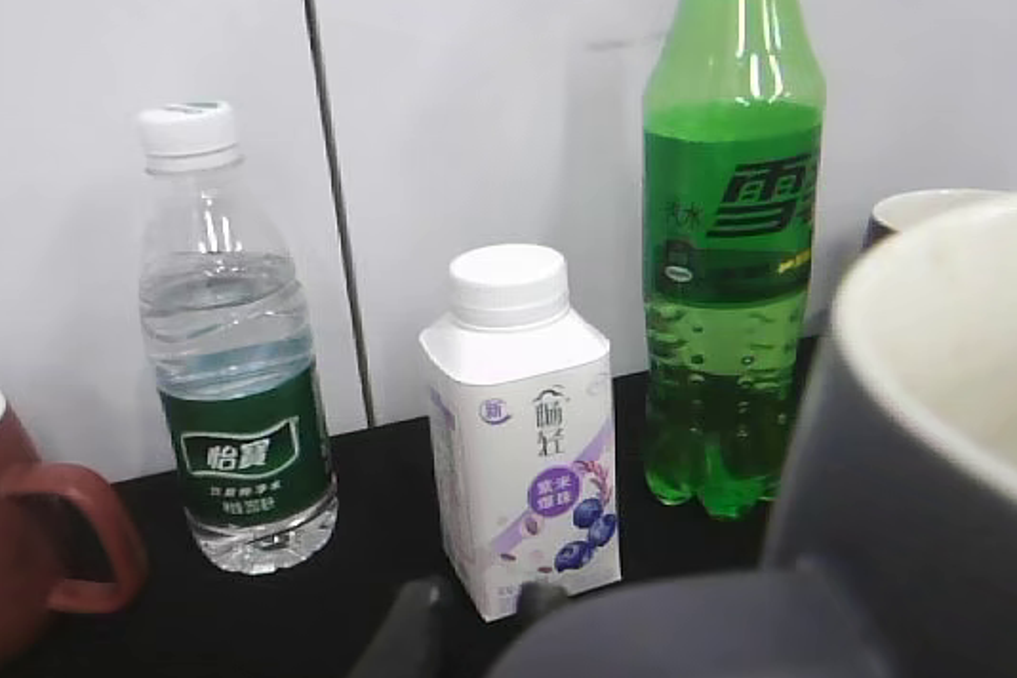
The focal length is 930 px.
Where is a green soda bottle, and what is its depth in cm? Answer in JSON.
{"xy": [734, 105], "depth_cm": 29.7}
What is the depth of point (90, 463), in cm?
41.5
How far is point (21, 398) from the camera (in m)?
0.395
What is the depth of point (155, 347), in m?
0.326
